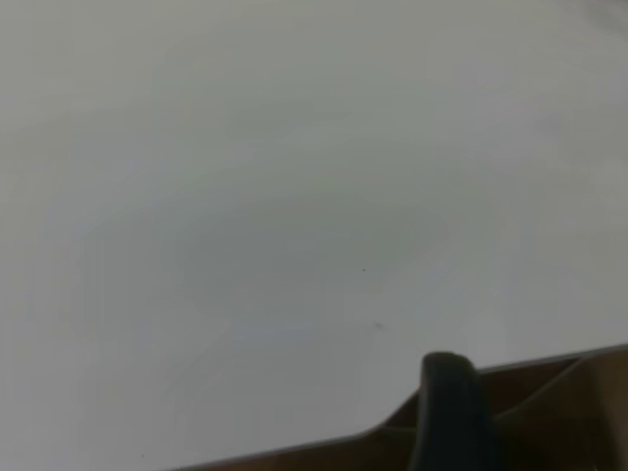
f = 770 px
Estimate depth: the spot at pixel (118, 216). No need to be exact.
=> 20 in
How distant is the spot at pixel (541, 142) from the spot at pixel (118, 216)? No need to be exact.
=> 11 in
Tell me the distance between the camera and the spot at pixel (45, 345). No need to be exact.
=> 19 in
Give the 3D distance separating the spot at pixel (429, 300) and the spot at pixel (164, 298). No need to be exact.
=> 7 in
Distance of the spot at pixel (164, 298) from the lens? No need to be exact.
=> 19 in
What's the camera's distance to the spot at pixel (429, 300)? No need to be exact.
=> 19 in
